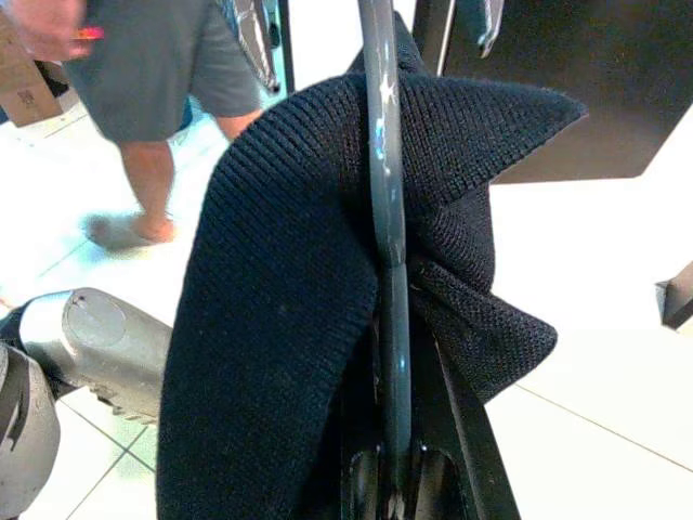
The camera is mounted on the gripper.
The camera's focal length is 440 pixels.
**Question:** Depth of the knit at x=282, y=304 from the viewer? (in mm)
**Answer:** 66 mm

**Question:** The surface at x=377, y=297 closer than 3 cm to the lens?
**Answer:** no

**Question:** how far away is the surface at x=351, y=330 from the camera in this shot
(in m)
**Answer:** 0.066 m

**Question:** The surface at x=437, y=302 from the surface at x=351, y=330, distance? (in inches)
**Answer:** 1.2 in

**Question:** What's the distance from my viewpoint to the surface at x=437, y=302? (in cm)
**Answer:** 9.0 cm

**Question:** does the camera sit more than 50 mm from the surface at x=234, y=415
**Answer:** yes

